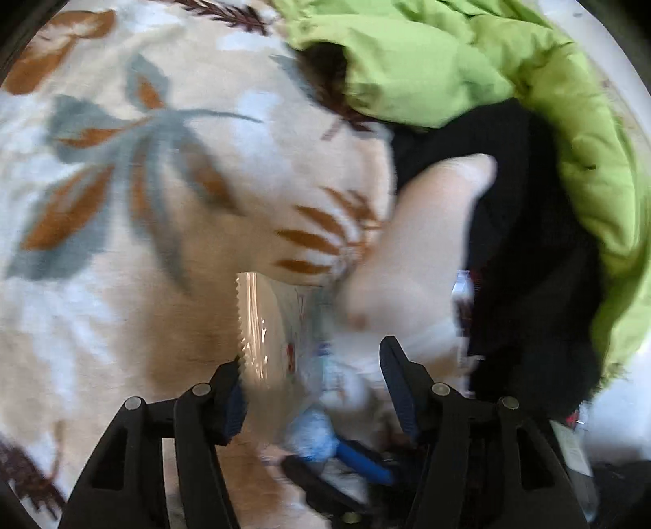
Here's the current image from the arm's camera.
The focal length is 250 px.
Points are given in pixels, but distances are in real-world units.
distance between the point at [321, 168] and the point at [426, 168] - 9 centimetres
nearer to lens (the point at [426, 168] / the point at [321, 168]) - The point at [321, 168]
the point at [339, 167] depth estimate - 15 centimetres
camera range to the point at [369, 78] - 13 centimetres
estimated depth of the point at [470, 160] - 15 centimetres
depth at the point at [400, 477] - 10 centimetres
sensor-to-point at [185, 199] distance - 9 centimetres
true distance the point at [339, 167] to the point at [185, 199] - 10 centimetres
